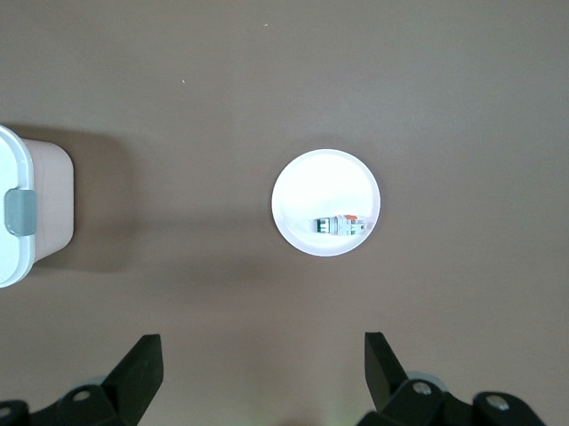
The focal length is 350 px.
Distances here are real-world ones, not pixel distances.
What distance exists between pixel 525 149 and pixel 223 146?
1.683 ft

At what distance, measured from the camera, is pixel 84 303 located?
0.657 m

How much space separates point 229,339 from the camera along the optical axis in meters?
0.653

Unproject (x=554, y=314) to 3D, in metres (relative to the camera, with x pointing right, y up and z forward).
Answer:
(0.482, -0.181, 0.613)

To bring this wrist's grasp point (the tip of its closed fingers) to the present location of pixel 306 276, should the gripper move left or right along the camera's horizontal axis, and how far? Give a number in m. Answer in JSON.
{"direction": "right", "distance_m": 0.047}

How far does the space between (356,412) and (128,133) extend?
0.674 metres

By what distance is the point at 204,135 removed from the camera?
59.8 centimetres

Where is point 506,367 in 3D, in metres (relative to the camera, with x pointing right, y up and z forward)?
(0.409, -0.286, 0.633)

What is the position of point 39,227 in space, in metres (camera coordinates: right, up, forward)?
(-0.373, -0.020, 0.515)

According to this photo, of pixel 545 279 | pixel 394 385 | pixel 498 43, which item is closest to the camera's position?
pixel 394 385

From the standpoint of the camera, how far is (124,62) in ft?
1.922

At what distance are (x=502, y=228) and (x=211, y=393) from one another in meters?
0.624

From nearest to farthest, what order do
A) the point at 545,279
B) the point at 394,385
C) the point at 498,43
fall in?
the point at 394,385, the point at 498,43, the point at 545,279

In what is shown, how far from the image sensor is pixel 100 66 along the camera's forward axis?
589 mm

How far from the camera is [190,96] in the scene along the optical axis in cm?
58.9

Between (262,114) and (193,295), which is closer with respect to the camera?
(262,114)

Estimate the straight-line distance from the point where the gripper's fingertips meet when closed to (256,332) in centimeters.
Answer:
51.3

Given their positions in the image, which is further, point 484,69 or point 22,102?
point 22,102

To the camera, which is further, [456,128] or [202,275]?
[202,275]

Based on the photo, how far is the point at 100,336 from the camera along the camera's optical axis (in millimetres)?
666

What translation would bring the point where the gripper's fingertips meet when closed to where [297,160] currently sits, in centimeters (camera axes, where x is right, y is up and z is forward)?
(2.9, 15.1, 41.8)

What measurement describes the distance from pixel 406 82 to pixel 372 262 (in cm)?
31.1

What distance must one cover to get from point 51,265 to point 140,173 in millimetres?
256

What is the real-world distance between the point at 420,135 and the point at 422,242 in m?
0.186

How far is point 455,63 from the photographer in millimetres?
559

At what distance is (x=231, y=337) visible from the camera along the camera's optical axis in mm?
652

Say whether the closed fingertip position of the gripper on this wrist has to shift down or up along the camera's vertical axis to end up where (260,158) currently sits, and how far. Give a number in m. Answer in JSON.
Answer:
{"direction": "up", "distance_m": 0.157}
